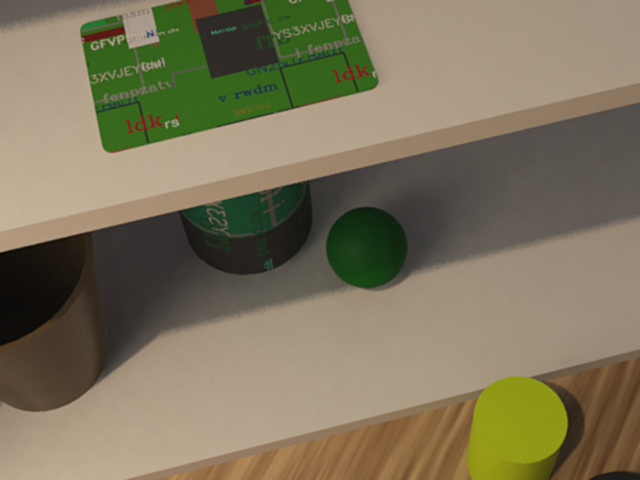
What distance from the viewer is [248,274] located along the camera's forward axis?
53.0cm

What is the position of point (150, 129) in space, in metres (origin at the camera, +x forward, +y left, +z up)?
(0.322, 0.051, 0.033)

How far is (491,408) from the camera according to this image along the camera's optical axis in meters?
0.45

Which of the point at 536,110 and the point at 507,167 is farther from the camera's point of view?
the point at 507,167

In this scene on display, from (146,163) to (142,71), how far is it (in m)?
0.04

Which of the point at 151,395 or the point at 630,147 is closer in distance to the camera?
the point at 151,395

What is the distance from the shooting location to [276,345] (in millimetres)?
516

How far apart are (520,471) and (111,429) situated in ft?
0.62

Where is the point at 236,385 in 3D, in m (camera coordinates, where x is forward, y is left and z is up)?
(0.506, 0.040, -0.069)

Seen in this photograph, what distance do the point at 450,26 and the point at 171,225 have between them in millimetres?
255

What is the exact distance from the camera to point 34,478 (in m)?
0.49

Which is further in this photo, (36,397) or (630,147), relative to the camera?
(630,147)

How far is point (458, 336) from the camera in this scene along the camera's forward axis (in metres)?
0.51

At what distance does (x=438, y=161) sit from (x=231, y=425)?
0.589 ft

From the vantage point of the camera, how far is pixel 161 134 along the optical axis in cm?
32.0

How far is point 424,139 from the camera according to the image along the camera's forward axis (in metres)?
0.32

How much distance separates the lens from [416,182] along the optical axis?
1.839 feet
